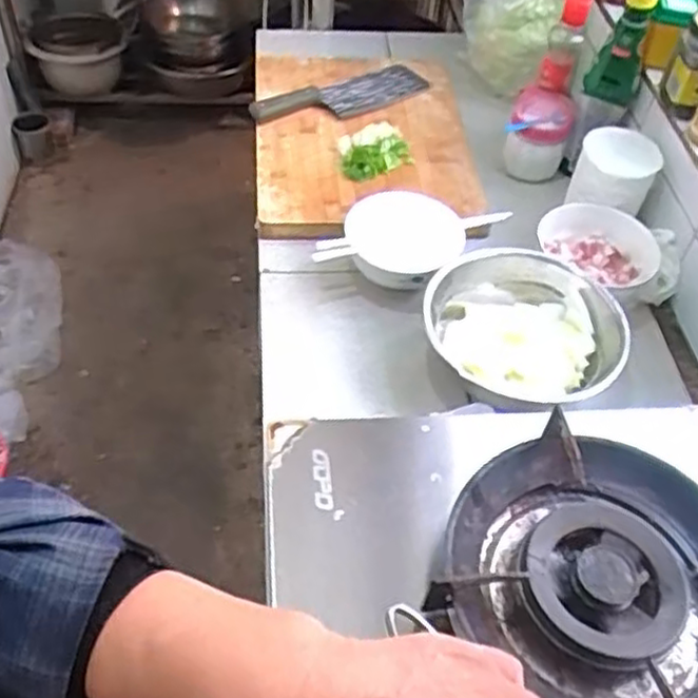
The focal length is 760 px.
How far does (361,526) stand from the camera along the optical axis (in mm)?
618

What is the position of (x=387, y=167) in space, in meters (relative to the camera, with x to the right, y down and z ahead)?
(0.050, -0.236, 0.992)

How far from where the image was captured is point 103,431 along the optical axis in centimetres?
167.6

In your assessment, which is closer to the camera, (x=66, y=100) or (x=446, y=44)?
(x=446, y=44)

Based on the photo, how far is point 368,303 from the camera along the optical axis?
88.7 cm

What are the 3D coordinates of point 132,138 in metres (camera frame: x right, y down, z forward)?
(-0.619, -0.601, 2.175)

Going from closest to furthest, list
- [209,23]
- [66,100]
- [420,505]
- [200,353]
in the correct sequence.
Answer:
[420,505]
[200,353]
[209,23]
[66,100]

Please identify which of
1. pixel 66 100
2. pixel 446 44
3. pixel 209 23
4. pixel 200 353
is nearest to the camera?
pixel 446 44

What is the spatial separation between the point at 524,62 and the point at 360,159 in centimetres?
31.6

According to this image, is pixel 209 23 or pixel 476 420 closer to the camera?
pixel 476 420

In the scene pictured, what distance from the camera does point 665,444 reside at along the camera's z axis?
68.3cm

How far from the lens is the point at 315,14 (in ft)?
4.058

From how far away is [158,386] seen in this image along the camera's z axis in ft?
5.577

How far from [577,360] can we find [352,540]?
0.332 m

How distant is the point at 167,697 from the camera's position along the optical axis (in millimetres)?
294

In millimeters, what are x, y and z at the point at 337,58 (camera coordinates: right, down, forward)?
(-17, -437, 1150)

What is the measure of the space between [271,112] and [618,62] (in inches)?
17.40

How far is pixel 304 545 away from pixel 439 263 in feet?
1.207

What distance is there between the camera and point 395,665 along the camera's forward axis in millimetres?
313

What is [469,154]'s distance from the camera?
1.024 m

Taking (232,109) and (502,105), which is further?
(232,109)

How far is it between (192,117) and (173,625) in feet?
6.591

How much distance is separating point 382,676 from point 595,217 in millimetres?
720
